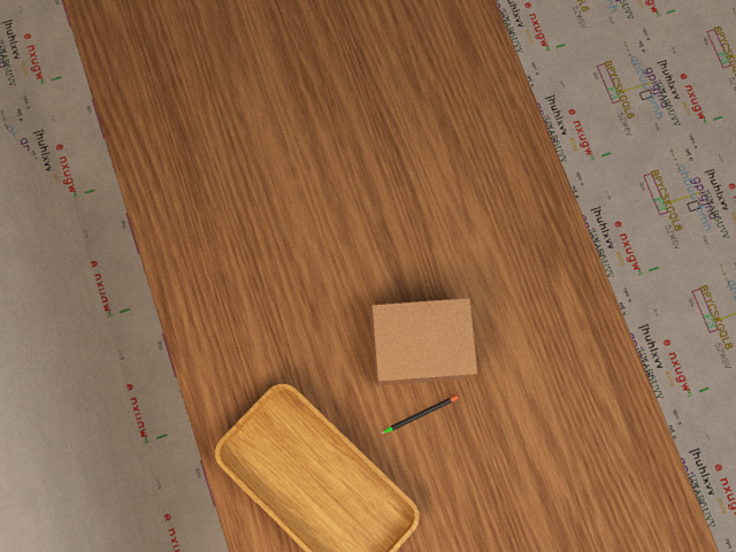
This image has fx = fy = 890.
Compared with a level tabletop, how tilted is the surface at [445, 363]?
0 deg
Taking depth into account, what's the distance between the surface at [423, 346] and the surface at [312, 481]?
225 millimeters
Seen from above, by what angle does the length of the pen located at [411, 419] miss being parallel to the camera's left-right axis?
25 deg
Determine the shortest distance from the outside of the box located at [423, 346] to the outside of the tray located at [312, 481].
77 millimeters
